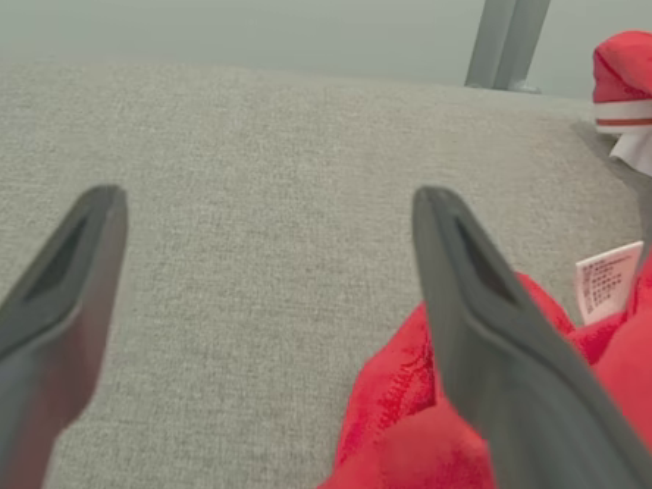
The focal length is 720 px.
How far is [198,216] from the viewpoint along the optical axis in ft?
0.999

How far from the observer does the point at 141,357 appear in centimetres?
24.2

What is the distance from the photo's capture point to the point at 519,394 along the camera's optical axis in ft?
0.253

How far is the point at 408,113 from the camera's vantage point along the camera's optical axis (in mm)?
417

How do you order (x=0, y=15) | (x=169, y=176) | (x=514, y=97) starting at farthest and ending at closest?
(x=0, y=15) → (x=514, y=97) → (x=169, y=176)

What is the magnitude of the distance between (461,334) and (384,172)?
27.2 centimetres

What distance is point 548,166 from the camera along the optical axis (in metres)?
0.380

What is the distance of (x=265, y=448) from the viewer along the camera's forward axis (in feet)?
0.738

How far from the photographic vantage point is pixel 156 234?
0.956ft

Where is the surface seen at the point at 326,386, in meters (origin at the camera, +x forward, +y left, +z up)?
(0.245, 0.000, -0.047)

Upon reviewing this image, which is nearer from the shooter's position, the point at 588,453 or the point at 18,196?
the point at 588,453

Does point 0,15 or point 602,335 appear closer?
point 602,335

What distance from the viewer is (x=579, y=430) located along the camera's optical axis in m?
0.073

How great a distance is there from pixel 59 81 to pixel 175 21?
363 millimetres

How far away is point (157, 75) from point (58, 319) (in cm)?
37.0

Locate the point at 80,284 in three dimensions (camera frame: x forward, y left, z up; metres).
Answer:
(0.083, 0.029, -0.005)

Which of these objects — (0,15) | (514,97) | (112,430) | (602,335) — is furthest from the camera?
(0,15)

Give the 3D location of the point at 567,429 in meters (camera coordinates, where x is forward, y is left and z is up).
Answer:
(0.073, -0.023, -0.017)

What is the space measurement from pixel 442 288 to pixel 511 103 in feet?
1.246

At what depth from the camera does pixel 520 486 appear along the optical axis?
75 millimetres

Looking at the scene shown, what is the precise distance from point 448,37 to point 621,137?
391 mm
